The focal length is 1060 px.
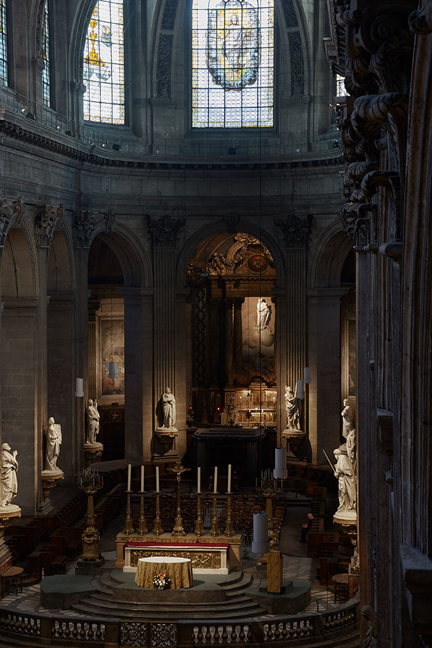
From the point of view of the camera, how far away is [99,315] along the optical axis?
39.3m

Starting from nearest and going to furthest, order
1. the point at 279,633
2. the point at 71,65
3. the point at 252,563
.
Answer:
1. the point at 279,633
2. the point at 252,563
3. the point at 71,65

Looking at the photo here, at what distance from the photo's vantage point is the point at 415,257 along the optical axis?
4413 millimetres

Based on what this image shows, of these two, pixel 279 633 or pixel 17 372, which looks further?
pixel 17 372

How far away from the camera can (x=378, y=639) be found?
8685 millimetres

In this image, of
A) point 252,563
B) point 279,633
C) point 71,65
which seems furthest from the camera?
point 71,65

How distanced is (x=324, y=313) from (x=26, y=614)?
16.1 m

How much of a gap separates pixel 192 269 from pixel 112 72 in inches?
318

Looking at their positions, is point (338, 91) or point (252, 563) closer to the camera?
point (252, 563)

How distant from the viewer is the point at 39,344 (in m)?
26.1

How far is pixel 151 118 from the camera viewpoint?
1324 inches

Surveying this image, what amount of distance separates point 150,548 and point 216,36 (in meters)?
18.8

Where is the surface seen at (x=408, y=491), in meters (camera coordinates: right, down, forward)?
(0.91, 0.79, 5.02)

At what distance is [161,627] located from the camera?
1922 cm

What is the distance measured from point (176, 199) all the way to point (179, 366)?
5291 millimetres

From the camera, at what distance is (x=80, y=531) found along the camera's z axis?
83.3 feet

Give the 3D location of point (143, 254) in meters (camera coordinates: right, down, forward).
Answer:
(-2.26, -2.17, 33.00)

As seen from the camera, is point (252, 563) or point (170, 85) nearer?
point (252, 563)

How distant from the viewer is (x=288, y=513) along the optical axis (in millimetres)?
30224

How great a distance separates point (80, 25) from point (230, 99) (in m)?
6.23

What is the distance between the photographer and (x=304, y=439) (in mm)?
32763

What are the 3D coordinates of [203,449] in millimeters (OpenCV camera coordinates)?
(-391, 3993, 33550)

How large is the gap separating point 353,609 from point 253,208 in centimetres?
1619
